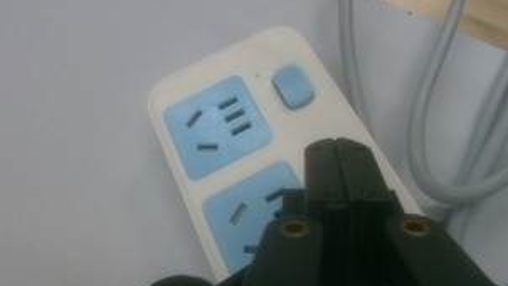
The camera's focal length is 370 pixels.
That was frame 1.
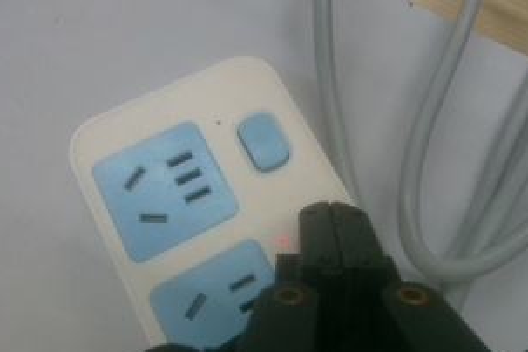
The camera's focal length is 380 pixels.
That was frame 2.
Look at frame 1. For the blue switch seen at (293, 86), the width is 13 millimeters.
